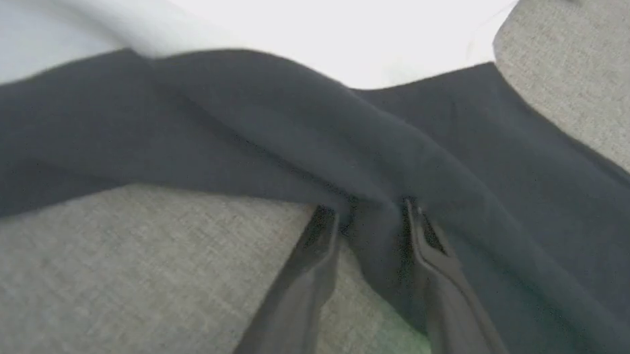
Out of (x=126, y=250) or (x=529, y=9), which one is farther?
(x=529, y=9)

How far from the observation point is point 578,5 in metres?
0.14

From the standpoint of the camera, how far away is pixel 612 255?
0.10 m

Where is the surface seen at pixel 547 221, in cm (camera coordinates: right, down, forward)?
(7.8, 1.5, 10.2)

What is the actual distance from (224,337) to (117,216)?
4.6 centimetres

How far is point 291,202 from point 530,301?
0.08 metres

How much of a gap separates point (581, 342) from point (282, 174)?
10.3 cm

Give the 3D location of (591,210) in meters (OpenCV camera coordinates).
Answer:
(0.094, 0.012, 0.101)

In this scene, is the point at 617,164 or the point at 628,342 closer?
the point at 628,342

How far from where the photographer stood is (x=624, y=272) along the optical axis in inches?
3.81

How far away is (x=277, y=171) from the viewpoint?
0.328 feet

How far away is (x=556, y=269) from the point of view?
0.307 ft

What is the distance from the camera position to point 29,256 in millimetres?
96

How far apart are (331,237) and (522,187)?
0.07 metres

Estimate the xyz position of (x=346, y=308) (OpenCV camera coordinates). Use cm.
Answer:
(0.9, 3.7, 9.3)

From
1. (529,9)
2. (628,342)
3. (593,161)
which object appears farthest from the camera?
(529,9)

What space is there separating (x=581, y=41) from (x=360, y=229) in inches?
5.16

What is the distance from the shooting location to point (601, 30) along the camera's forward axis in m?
0.13

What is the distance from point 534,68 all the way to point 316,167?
0.10m

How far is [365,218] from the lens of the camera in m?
0.10

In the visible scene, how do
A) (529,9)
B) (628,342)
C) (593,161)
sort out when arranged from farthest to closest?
(529,9), (593,161), (628,342)

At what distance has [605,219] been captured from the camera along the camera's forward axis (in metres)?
0.10
